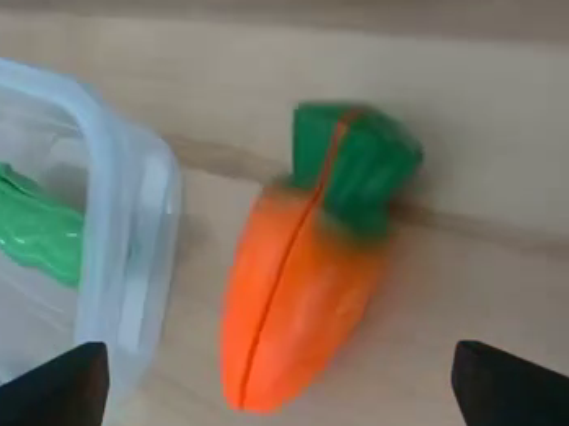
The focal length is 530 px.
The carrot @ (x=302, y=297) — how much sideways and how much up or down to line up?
right: 0.5 centimetres, up: 0.8 centimetres
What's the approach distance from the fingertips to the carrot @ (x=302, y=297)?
2.0 centimetres
